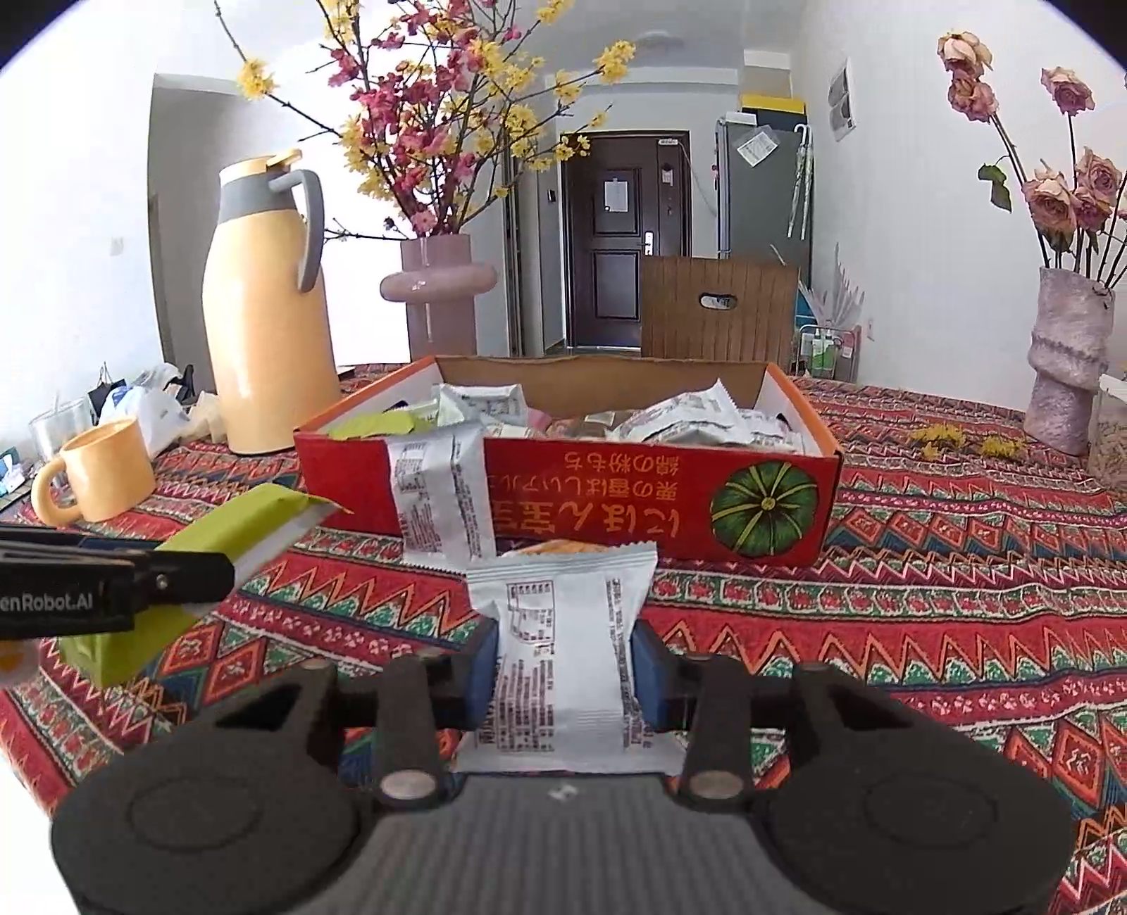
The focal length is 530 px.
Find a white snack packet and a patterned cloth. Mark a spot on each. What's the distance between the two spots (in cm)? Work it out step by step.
White snack packet: pixel (440, 487), depth ≈ 26.5 cm
Patterned cloth: pixel (968, 583), depth ≈ 24.6 cm
Gap across the image ≈ 31.4 cm
Depth gap = 26.5 - 24.6 = 1.9 cm
Total distance = √(gap across the image² + depth gap²) = √(31.4² + 1.9²) = 31.5 cm
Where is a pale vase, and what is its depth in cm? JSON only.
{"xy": [440, 281], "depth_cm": 56.8}
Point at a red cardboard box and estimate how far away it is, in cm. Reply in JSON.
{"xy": [706, 503], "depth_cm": 26.7}
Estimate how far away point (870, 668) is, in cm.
20.0
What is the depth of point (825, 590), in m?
0.256
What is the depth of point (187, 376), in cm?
198.5
